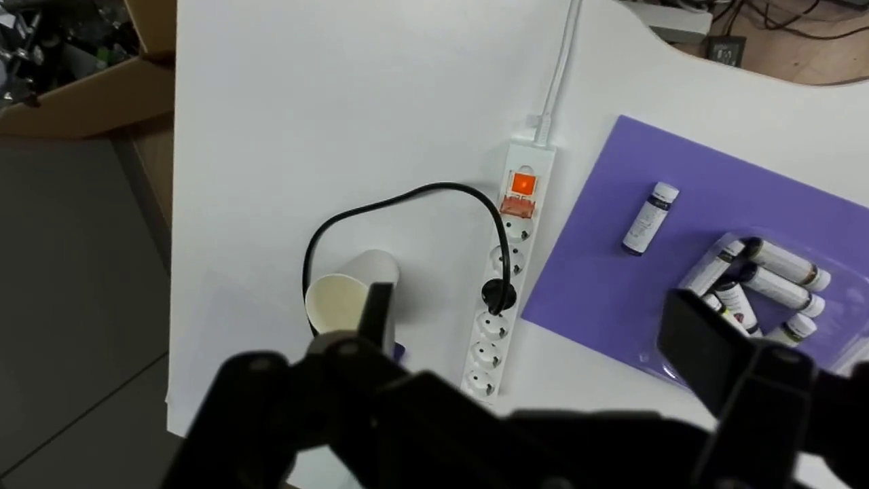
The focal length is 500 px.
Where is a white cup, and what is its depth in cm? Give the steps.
Position in the image: (336, 296)
Edges: (309, 320), (398, 268)
Size in pixels = sqrt((398 - 309)^2 + (320 - 268)^2) = 103 px
Real size: about 12.2 cm
Depth = focal length * real size / size in pixels = 500 * 12.2 / 103 = 59.2 cm
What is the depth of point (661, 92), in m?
0.485
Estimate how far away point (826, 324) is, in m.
0.520
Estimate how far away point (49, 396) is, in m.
1.158
